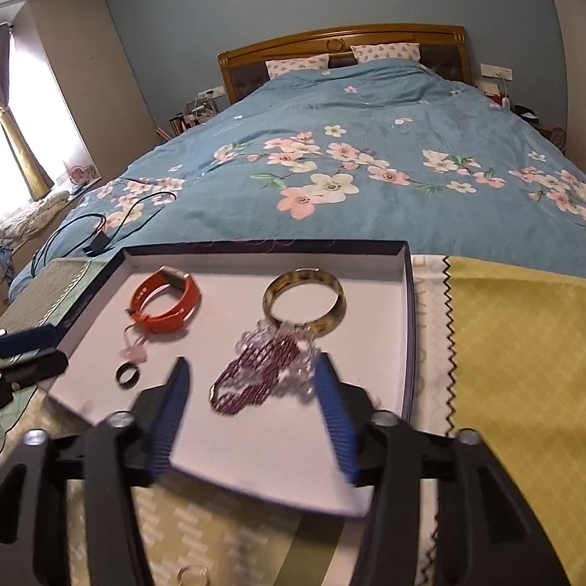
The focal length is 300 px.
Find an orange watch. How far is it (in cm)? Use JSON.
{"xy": [174, 320], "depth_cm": 23.7}
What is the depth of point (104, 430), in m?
0.07
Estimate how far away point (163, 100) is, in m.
2.32
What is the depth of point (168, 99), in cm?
229.2
